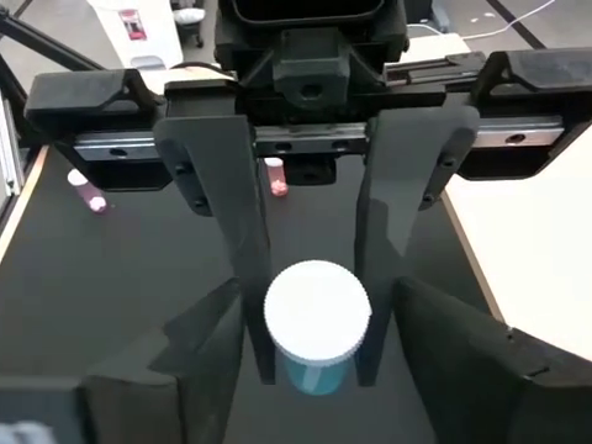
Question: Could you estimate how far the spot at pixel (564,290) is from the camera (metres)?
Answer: Around 0.26 metres

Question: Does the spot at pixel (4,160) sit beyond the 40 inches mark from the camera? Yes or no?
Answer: No

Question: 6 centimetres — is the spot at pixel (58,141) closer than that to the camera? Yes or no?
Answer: No

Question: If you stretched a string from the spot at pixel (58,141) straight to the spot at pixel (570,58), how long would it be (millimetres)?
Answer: Around 164 millimetres

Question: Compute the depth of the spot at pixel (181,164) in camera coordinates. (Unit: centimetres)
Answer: Around 13 centimetres

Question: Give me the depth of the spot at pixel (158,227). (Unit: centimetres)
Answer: Around 51 centimetres

